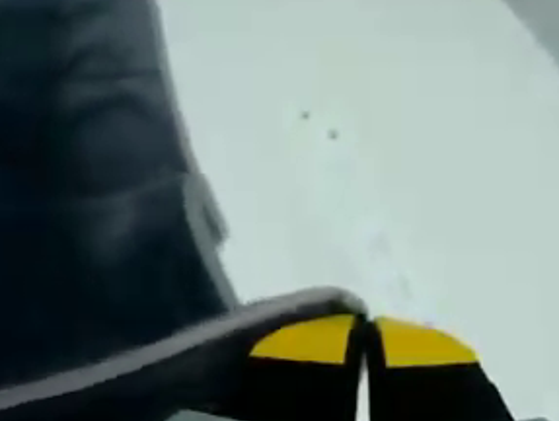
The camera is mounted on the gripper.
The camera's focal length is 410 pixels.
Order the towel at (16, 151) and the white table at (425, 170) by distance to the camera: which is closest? The towel.
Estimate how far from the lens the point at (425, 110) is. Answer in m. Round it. 0.44 m.
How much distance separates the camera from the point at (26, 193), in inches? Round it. 10 in.
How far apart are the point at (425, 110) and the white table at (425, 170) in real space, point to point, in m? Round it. 0.09 m.
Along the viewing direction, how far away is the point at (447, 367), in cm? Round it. 8 cm.
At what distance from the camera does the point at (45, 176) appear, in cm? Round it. 28 cm.
